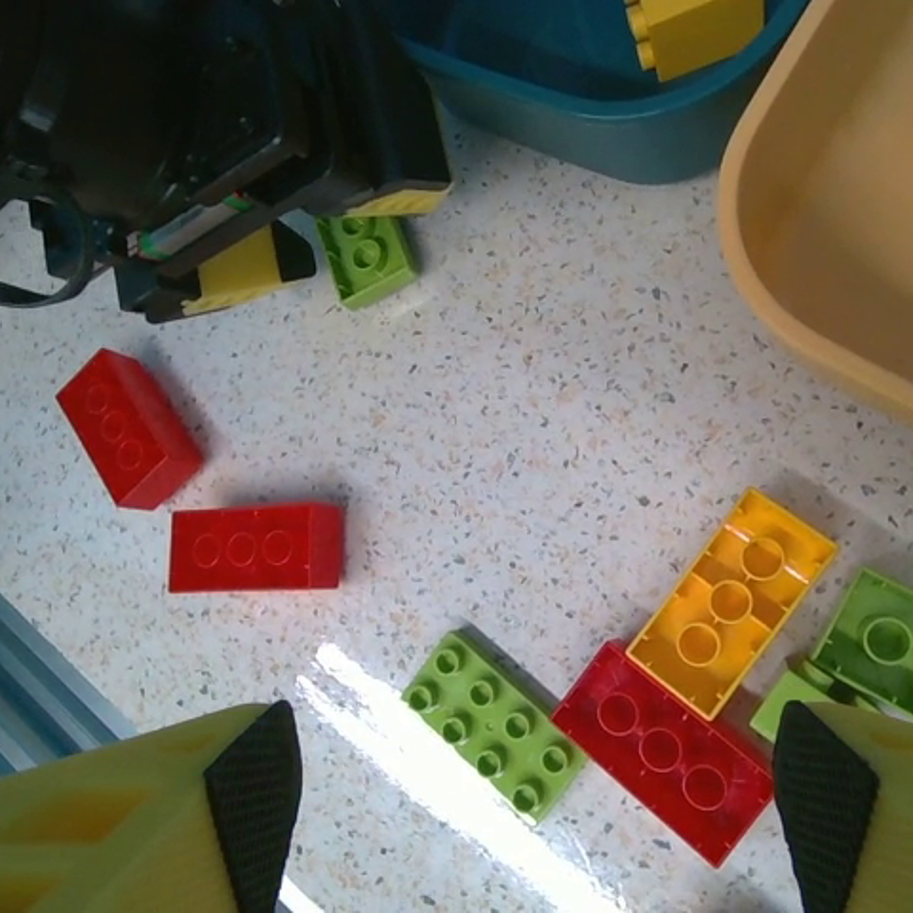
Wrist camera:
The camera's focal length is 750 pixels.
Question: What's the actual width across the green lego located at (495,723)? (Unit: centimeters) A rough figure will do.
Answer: Just about 3 cm.

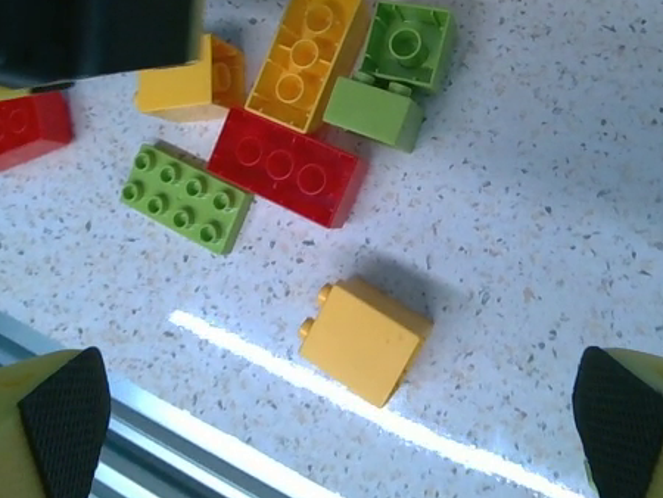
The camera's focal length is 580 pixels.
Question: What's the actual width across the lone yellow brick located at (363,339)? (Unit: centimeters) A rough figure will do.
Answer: Just about 4 cm.

